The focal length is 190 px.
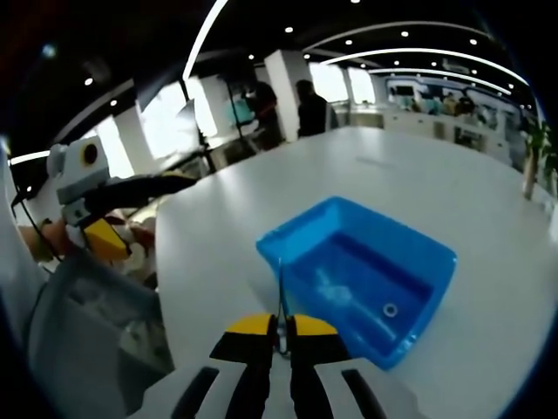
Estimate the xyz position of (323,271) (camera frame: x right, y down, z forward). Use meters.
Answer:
(0.048, 0.055, 0.205)

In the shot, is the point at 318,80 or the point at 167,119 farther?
the point at 318,80

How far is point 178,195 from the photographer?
619mm

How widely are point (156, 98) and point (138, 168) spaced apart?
150.4 cm

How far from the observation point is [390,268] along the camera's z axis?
0.581 feet

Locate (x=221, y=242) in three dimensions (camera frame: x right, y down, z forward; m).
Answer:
(-0.104, 0.032, 0.306)

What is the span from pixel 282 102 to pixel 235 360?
4271 mm

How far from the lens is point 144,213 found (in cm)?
292.1

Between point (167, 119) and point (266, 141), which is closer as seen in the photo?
point (266, 141)

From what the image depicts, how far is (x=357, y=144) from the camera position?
635 mm

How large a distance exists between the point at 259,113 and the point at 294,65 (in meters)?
2.122

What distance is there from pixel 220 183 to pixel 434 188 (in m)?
0.610

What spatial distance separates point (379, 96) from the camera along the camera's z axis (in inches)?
173.13

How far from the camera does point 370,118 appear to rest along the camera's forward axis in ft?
8.163

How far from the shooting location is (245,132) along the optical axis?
2063mm

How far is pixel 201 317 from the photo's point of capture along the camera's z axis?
0.611 ft

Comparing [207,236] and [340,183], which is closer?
[207,236]
